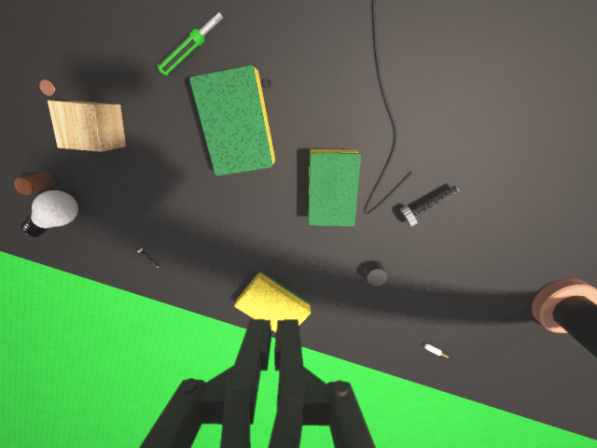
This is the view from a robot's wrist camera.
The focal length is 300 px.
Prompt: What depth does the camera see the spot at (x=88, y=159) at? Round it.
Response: The z-distance from the camera to the spot at (x=88, y=159) is 41 cm.

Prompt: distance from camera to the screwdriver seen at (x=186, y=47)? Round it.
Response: Relative to the camera, the screwdriver seen at (x=186, y=47) sits at a depth of 34 cm.

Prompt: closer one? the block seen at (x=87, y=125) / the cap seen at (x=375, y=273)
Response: Comparing the block seen at (x=87, y=125) and the cap seen at (x=375, y=273), the smaller distance from the camera belongs to the block.

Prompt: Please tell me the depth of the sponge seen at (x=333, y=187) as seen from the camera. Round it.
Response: Along the camera's viewing axis, the sponge seen at (x=333, y=187) is 37 cm out.

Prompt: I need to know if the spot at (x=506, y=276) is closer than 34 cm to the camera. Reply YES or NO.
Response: NO

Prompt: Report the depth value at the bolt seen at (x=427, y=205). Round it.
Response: The camera sees the bolt seen at (x=427, y=205) at a depth of 40 cm.

